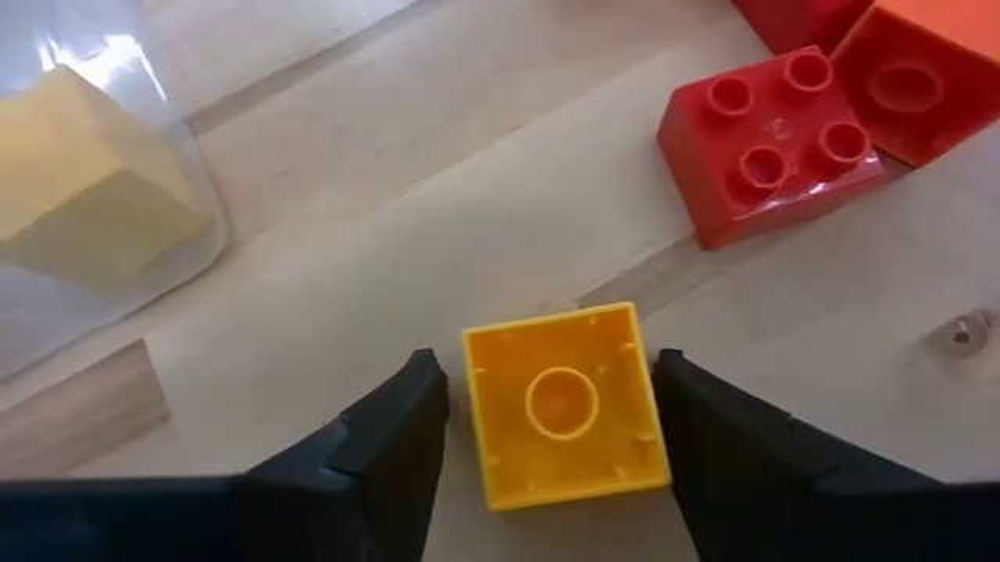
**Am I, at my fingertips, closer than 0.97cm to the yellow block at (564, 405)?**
no

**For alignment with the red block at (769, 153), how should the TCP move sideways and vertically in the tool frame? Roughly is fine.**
4cm to the right, then 5cm up

